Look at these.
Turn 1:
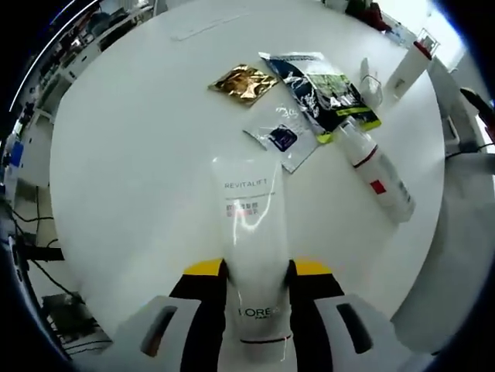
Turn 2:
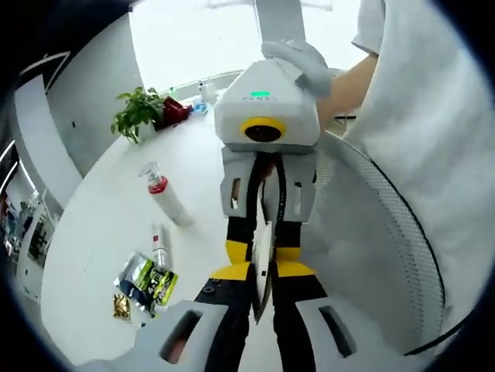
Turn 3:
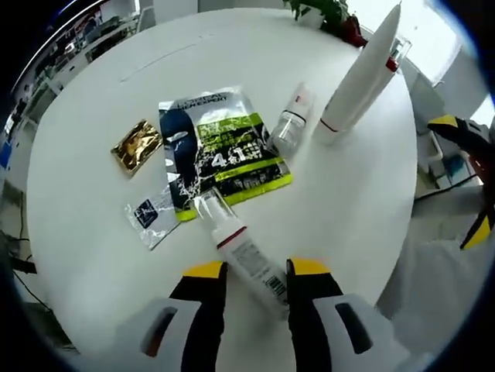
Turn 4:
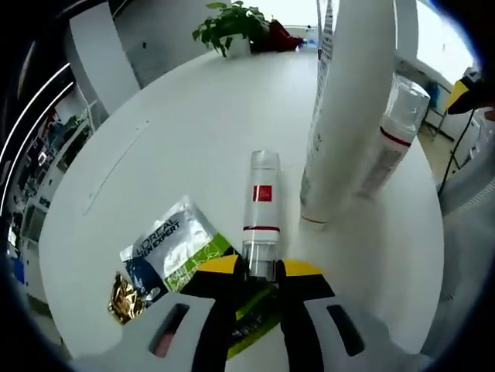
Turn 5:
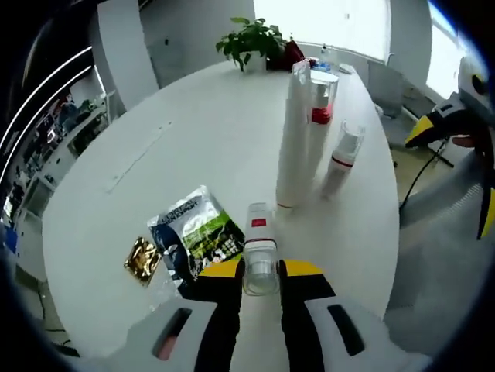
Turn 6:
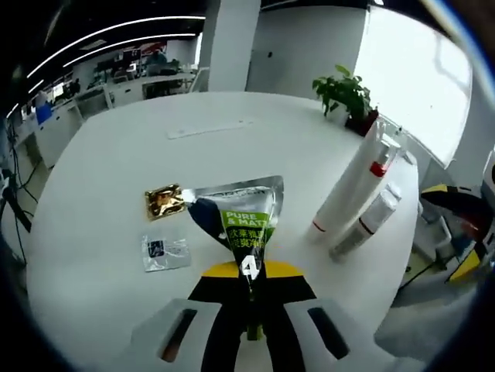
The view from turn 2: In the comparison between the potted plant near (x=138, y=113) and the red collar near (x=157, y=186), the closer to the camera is the red collar.
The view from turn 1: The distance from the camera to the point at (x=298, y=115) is 15.5 centimeters.
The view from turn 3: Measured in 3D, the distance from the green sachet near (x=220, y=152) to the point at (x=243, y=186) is 4.2 centimeters.
